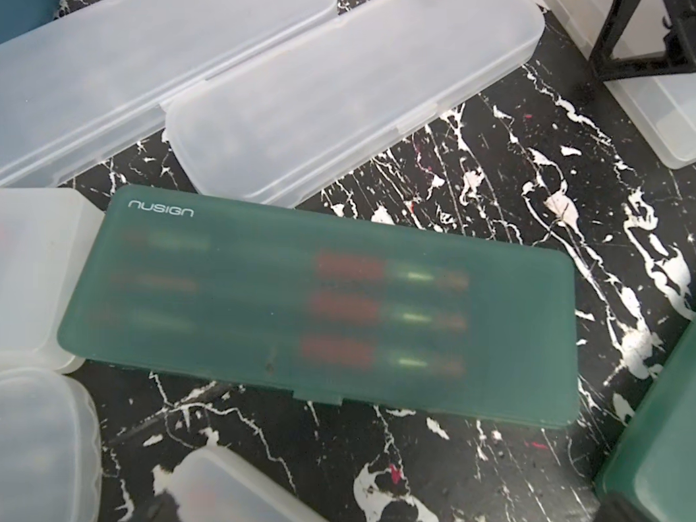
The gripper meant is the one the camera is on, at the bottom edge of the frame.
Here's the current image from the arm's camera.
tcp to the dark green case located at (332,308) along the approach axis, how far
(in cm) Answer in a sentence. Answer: The axial distance from the jaws to the dark green case located at (332,308) is 9.0 centimetres.
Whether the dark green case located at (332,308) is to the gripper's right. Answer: no
